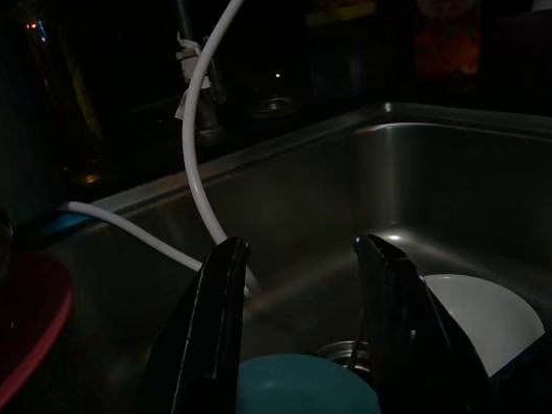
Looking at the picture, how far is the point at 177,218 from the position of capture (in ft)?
1.52

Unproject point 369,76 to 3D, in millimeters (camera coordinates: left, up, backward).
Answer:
(-135, 188, -602)

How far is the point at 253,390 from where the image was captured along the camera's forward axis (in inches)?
16.86

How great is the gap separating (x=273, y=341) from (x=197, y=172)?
0.25m

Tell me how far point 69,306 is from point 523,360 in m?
0.21

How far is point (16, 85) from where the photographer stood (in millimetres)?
355

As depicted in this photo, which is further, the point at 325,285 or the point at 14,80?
the point at 325,285

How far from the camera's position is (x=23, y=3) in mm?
375

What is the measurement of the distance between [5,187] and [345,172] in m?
0.39

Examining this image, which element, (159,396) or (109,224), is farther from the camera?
(109,224)

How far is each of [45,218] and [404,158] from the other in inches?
17.29

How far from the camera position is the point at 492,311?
1.478 feet

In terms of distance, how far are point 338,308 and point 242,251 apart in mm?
451

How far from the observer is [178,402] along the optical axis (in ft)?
0.20

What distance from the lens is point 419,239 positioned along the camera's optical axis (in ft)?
1.92

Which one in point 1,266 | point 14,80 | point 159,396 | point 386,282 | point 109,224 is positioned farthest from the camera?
point 109,224

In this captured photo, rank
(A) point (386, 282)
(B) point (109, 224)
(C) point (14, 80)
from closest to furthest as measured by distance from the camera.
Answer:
(A) point (386, 282) < (C) point (14, 80) < (B) point (109, 224)

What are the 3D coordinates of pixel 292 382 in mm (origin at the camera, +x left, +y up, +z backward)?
(-16, -178, -428)

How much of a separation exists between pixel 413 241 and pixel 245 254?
1.731ft

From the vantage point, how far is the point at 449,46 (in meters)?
0.57

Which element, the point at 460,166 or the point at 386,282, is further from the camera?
the point at 460,166

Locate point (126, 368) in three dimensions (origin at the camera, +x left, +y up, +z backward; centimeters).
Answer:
(15.8, -17.0, -44.1)

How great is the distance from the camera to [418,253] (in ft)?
1.89
